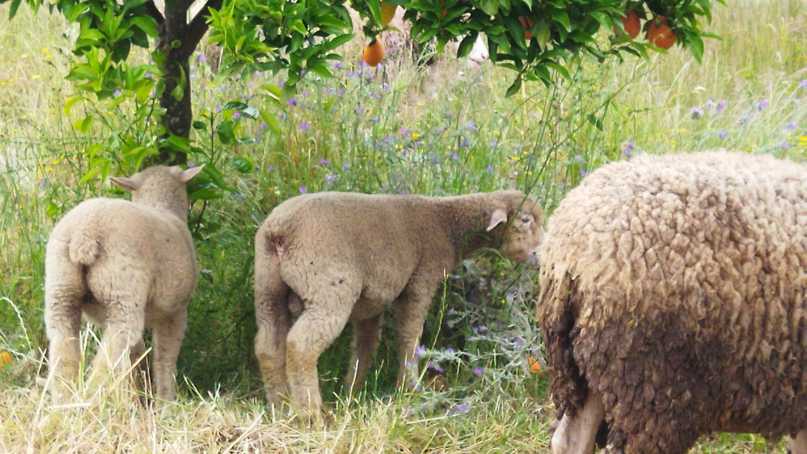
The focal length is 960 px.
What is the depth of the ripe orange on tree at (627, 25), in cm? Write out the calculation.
Edges: (635, 11), (616, 34)
Actual size ≈ 13.0 cm
Size in the image = √((635 − 616)² + (34 − 11)²) = 30 px
Distance from the camera = focal length × actual size / size in the image = 960 × 13.0 / 30 = 416.0 cm
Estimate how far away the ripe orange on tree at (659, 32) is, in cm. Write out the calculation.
Edges: (651, 20), (668, 49)
Actual size ≈ 14.1 cm
Size in the image = √((668 − 651)² + (49 − 20)²) = 34 px
Distance from the camera = focal length × actual size / size in the image = 960 × 14.1 / 34 = 398.1 cm
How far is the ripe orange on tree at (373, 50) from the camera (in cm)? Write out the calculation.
Edges: (375, 37), (375, 66)
Actual size ≈ 12.5 cm
Size in the image = 66 − 37 = 29 px
Distance from the camera = focal length × actual size / size in the image = 960 × 12.5 / 29 = 413.8 cm
